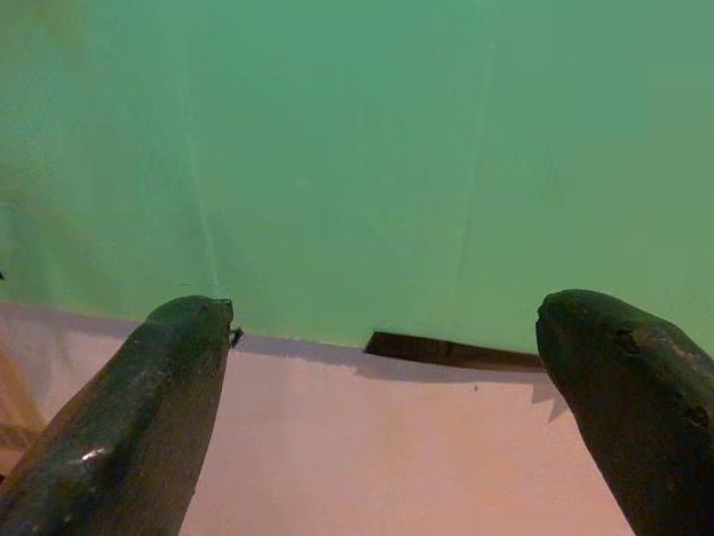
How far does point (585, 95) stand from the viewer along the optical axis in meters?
0.171

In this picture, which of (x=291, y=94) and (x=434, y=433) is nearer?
(x=291, y=94)

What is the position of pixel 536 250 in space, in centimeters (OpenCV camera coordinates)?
(8.0, -0.8, 20.7)

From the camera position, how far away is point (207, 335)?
0.081 metres

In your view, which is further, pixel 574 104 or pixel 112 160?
pixel 112 160

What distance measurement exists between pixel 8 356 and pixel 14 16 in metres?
0.225

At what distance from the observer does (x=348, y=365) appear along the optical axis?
0.264 meters

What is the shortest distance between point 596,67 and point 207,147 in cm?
15.7

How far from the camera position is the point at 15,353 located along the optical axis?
0.304m

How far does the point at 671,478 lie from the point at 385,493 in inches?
11.68

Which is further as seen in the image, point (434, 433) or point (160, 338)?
point (434, 433)

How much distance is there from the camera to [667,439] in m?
0.064

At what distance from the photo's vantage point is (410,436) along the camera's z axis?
0.955 ft

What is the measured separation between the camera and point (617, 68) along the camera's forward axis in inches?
6.48

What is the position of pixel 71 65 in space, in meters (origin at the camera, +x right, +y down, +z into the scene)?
(-0.119, -0.084, 0.190)

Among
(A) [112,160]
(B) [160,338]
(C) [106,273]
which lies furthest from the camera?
(C) [106,273]

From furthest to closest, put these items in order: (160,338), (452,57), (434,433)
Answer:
(434,433)
(452,57)
(160,338)

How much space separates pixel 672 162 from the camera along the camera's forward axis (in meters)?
0.179

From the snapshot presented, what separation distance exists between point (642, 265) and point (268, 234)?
0.170m

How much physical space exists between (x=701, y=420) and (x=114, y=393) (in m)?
0.077

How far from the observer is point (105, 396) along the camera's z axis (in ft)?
0.201

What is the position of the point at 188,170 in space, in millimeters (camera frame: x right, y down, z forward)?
(-77, -45, 209)

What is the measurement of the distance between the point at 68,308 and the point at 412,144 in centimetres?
22.1
